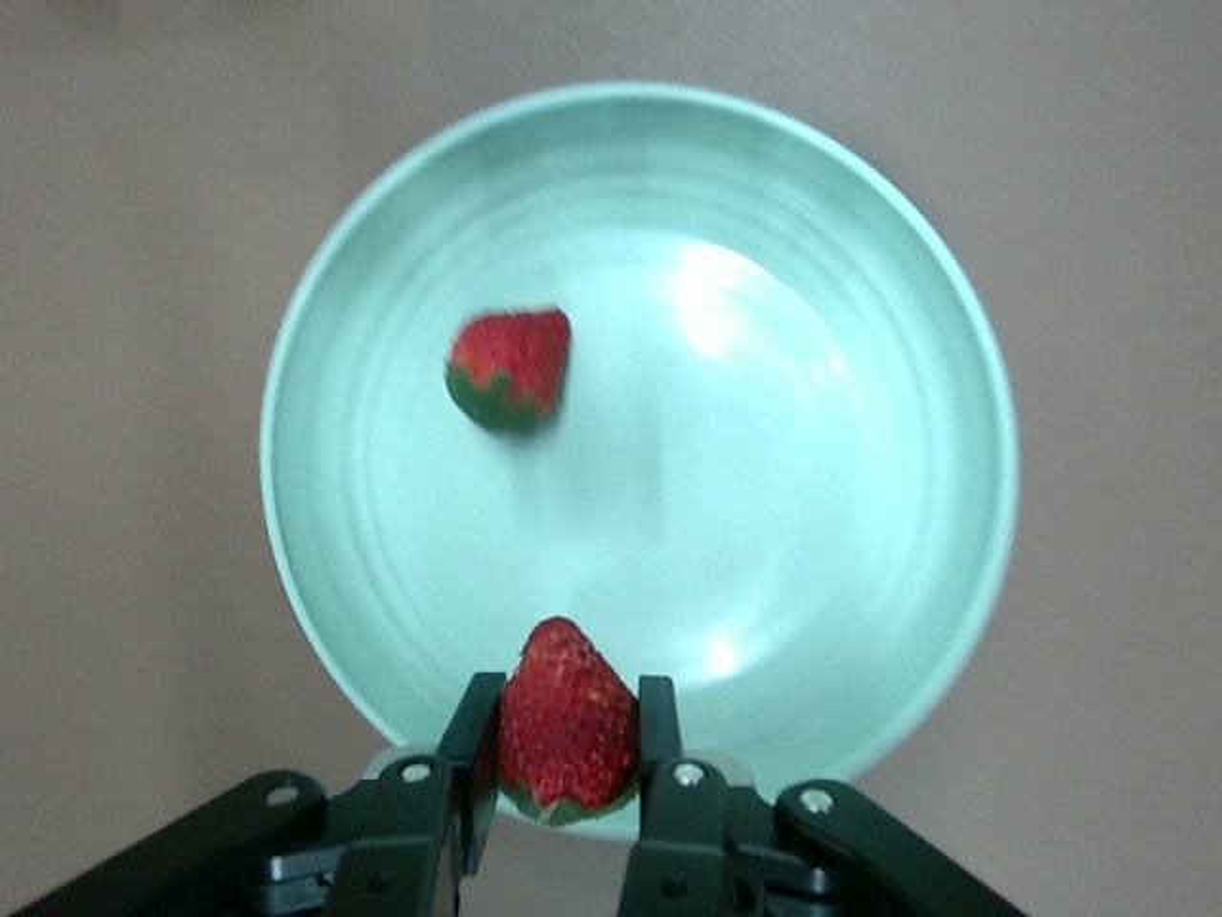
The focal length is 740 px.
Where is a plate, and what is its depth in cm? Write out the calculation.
Pixel: (766, 497)
Edges: (270, 374), (1016, 485)
Apparent span = √((1016 − 270)² + (485 − 374)²) = 754 px
Actual span ≈ 19.6 cm
Depth = focal length × actual span / apparent span = 740 × 19.6 / 754 = 19.2 cm
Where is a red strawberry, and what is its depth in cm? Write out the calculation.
Pixel: (569, 730)
Edges: (568, 621), (568, 822)
Apparent span = 822 − 621 = 201 px
Actual span ≈ 3.8 cm
Depth = focal length × actual span / apparent span = 740 × 3.8 / 201 = 14.0 cm
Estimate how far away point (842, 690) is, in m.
0.206
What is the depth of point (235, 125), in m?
0.219
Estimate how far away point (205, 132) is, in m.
0.220
